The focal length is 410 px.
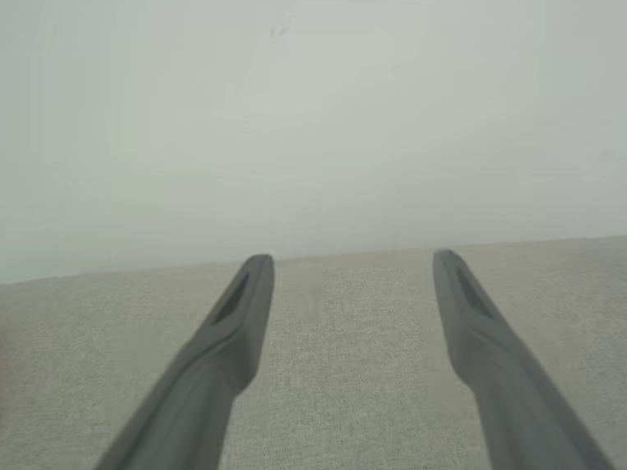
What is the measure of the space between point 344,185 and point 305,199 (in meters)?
0.064

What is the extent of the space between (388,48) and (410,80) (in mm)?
53

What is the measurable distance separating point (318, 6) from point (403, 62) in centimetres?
13.3

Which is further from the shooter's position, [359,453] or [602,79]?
[602,79]

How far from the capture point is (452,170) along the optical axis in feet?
2.023

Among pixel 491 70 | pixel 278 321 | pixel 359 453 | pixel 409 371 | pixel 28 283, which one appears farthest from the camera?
pixel 491 70

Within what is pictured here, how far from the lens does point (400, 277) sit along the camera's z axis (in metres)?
0.408

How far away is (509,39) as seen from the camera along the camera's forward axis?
54.2 centimetres

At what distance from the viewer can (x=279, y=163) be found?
1.952 ft

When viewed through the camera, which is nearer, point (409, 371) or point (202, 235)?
point (409, 371)

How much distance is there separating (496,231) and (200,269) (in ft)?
1.600

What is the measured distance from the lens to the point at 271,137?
0.580 metres

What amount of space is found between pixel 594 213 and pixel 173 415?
80.9 centimetres

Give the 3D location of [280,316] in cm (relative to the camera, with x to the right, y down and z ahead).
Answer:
(-2.8, 7.1, 35.6)

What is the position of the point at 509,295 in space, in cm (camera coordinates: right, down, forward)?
(18.5, 5.8, 36.0)

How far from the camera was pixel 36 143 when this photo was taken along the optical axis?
0.565 m

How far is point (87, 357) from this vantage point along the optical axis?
1.078 feet

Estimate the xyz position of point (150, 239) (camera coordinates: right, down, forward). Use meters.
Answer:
(-0.238, 0.007, 0.631)

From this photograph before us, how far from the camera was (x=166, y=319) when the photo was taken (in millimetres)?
367

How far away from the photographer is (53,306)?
1.344 ft

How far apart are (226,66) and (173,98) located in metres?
0.082

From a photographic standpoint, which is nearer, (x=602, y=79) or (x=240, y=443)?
(x=240, y=443)

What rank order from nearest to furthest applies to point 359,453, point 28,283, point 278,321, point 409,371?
point 359,453
point 409,371
point 278,321
point 28,283
